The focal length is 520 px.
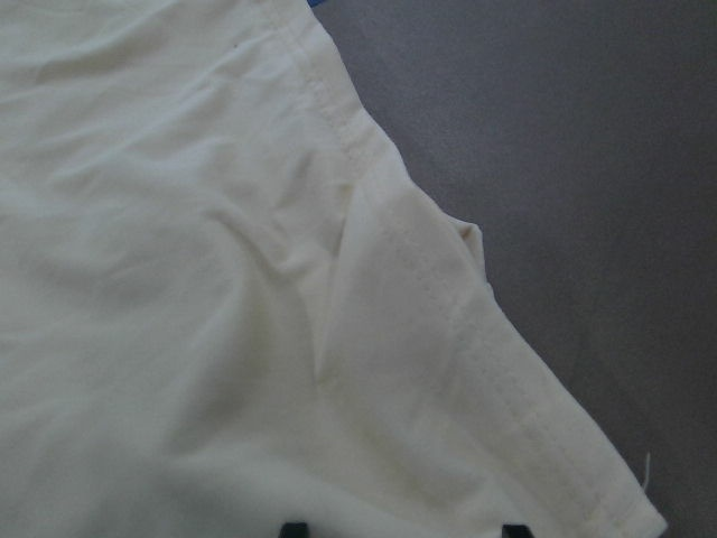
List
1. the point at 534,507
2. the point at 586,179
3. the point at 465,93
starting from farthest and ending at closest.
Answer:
the point at 465,93 > the point at 586,179 > the point at 534,507

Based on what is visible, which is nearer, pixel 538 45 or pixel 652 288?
pixel 652 288

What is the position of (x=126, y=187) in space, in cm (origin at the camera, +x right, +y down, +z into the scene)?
(-10.4, -3.5, 22.9)

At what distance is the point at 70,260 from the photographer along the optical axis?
0.718 feet

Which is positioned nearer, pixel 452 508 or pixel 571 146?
pixel 452 508

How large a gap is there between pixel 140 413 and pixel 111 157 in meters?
0.125

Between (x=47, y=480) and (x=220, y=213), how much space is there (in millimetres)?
113

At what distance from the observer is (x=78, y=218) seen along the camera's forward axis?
0.747 ft

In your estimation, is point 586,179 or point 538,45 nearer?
point 586,179

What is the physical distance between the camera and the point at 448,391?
0.175 m

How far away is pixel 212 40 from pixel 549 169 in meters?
0.181

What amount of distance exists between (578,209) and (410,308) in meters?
0.079

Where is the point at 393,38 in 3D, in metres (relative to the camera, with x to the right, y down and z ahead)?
(0.017, -0.112, 0.253)

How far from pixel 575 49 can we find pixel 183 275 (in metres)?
0.197

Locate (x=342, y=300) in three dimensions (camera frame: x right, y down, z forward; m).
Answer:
(-0.007, 0.013, 0.196)

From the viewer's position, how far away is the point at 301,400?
18.5cm

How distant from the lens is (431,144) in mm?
226

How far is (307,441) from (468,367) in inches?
2.38

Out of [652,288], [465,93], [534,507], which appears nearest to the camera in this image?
[534,507]

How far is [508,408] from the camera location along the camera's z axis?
16.9 centimetres

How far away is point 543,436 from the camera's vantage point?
0.164 metres

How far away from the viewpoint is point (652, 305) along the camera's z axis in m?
0.185

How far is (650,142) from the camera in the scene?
209 mm
